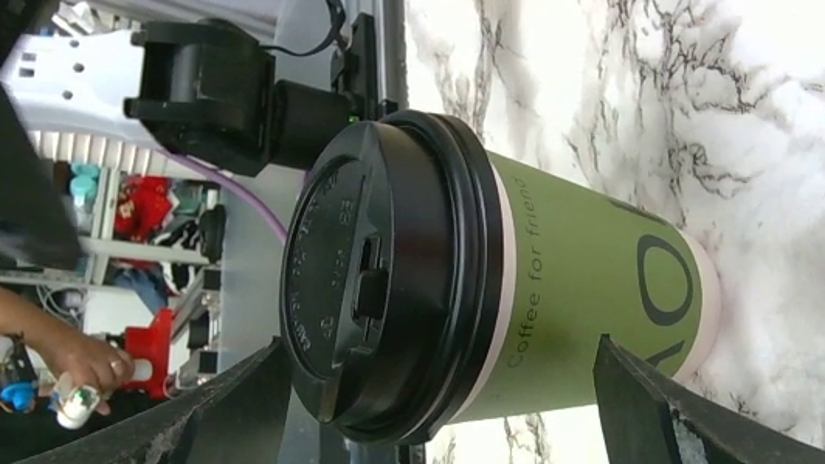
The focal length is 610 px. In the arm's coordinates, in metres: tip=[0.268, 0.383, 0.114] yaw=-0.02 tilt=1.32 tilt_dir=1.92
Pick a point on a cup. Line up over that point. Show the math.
Cup: pixel (456, 280)
Where the gripper would land: (441, 359)
Error right in the picture ≈ 0.025 m
Error up in the picture ≈ 0.012 m
Picture right, in the arm's axes = (cos(yaw), sin(yaw)) = (cos(-0.02), sin(-0.02)) = (1.000, -0.020)
Picture up, in the arm's axes = (-sin(yaw), cos(yaw)) = (0.020, 1.000)
Move = error right × picture right + error up × picture up = 0.025 × (1.000, -0.020) + 0.012 × (0.020, 1.000) = (0.025, 0.011) m
Goal = tip + move = (0.268, 0.383) + (0.025, 0.011) = (0.293, 0.394) m
Length of the move = √(0.025² + 0.011²) = 0.027 m
Lined up already (within 0.02 m)? 0.027 ≥ 0.02, so no
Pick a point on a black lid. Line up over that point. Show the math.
Black lid: pixel (394, 244)
Where the gripper would land: (441, 359)
Error right in the picture ≈ 0.024 m, ignoring height (the point only appears left of the landing spot because of the viewpoint)
Error up in the picture ≈ 0.018 m
Picture right, in the arm's axes = (cos(yaw), sin(yaw)) = (cos(-0.02), sin(-0.02)) = (1.000, -0.020)
Picture up, in the arm's axes = (-sin(yaw), cos(yaw)) = (0.020, 1.000)
Move = error right × picture right + error up × picture up = 0.024 × (1.000, -0.020) + 0.018 × (0.020, 1.000) = (0.024, 0.018) m
Goal = tip + move = (0.268, 0.383) + (0.024, 0.018) = (0.292, 0.401) m
Length of the move = √(0.024² + 0.018²) = 0.030 m
Lined up already (within 0.02 m)? 0.030 ≥ 0.02, so no
